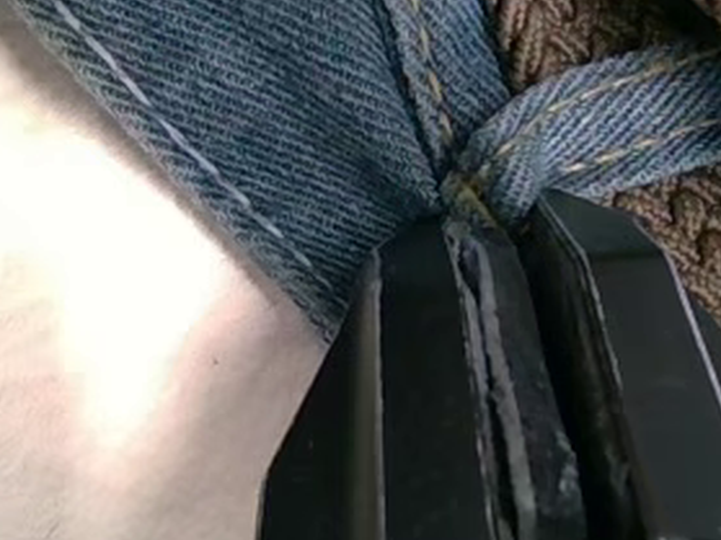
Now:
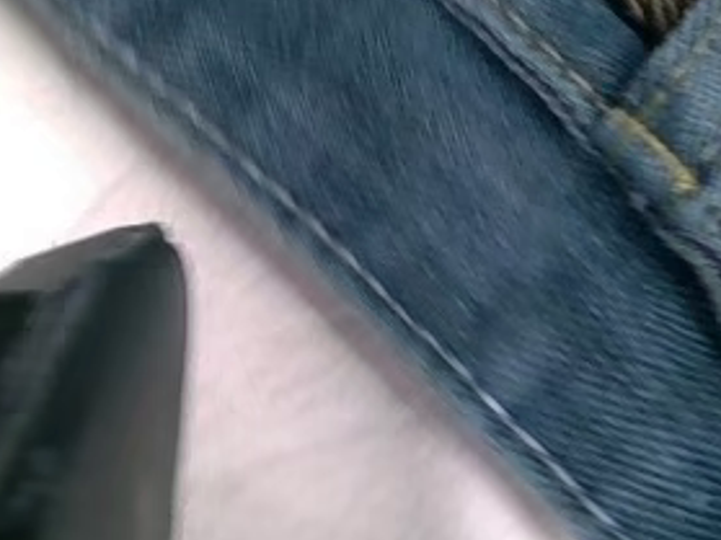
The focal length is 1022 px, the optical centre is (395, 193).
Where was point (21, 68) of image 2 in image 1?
out of view
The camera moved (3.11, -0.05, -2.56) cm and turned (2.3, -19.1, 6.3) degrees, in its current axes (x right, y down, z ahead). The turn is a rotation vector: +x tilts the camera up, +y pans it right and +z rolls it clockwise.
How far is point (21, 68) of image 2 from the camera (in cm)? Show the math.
In image 1: out of view, so can't triangulate
Depth by eye ≈ 13.5 cm
